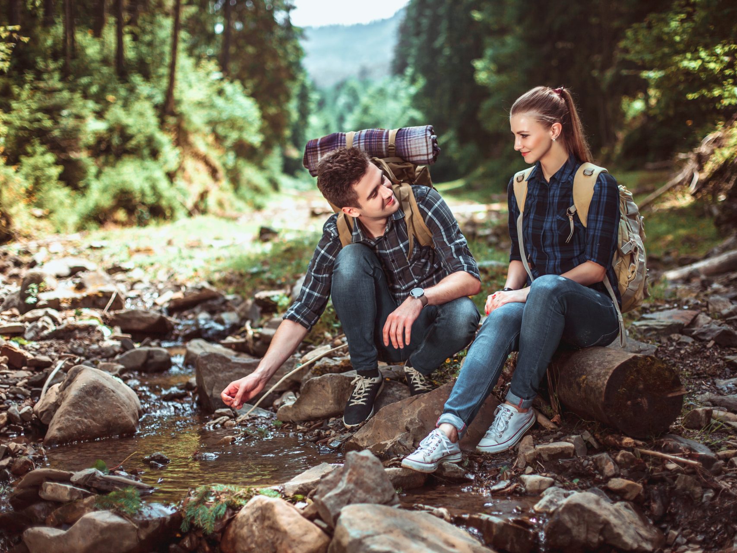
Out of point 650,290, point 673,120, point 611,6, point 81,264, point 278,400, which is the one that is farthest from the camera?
point 611,6

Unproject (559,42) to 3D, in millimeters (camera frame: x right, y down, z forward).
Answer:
(6279, -7702, 19313)

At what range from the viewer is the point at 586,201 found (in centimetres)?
280

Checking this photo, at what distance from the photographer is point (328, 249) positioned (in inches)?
135

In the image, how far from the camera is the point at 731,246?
7.38 m

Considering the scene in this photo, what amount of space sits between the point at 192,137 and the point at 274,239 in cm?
589

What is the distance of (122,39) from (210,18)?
20.6 ft

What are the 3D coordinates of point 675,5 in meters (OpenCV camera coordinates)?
(4.68, -4.13, 8.89)

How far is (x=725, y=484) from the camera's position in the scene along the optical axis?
2322mm

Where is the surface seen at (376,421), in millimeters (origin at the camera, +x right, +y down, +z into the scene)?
(45, 770, 3143)

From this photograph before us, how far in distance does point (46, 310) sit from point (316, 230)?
21.5 ft

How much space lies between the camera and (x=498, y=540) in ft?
7.12

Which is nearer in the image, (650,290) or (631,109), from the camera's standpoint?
(650,290)

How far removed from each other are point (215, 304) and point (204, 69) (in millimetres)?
10721

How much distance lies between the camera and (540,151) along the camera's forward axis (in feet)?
9.62

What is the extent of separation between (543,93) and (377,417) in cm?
185

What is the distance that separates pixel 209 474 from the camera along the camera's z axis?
2.94 metres

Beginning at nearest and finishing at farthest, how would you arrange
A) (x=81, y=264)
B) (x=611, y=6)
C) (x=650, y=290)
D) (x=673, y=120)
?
(x=650, y=290)
(x=81, y=264)
(x=673, y=120)
(x=611, y=6)

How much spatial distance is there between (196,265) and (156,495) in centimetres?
664

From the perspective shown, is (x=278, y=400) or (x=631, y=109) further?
(x=631, y=109)

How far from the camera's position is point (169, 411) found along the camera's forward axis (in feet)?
13.8

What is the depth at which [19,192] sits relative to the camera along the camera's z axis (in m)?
8.75
